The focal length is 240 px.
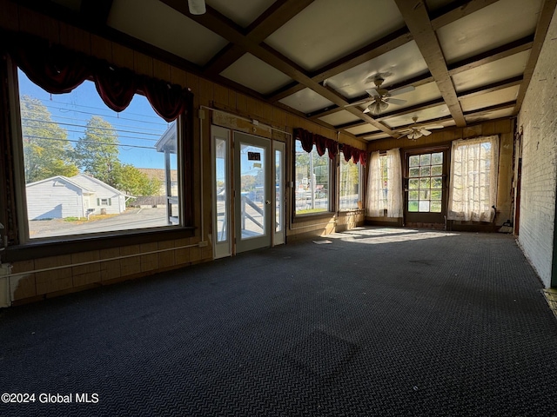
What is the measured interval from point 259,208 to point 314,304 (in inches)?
98.2

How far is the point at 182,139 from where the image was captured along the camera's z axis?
320cm

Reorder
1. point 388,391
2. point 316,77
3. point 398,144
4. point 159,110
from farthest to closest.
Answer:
point 398,144 → point 316,77 → point 159,110 → point 388,391

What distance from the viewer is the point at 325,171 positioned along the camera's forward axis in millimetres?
6023

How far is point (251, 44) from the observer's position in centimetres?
270

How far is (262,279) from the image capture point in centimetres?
276

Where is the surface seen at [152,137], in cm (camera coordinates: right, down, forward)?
(-164, -93, 308)

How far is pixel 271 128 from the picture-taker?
4.42m

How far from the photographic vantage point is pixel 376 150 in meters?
7.26

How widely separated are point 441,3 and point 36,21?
378 cm

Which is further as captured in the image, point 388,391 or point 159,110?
point 159,110

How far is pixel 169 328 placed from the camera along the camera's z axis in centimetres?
173

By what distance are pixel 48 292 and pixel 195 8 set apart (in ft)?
9.39

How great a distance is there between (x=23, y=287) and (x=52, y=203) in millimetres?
812

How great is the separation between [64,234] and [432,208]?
7662 millimetres

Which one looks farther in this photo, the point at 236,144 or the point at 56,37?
the point at 236,144

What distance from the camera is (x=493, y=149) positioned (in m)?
5.47

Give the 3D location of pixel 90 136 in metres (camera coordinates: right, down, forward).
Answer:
(-2.06, -0.79, 2.59)

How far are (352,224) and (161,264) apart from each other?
209 inches

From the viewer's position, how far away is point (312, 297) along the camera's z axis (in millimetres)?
2236

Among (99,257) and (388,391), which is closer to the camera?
(388,391)

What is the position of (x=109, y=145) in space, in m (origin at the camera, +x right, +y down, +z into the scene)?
(-1.96, -0.73, 2.73)

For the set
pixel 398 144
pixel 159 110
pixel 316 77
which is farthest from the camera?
pixel 398 144
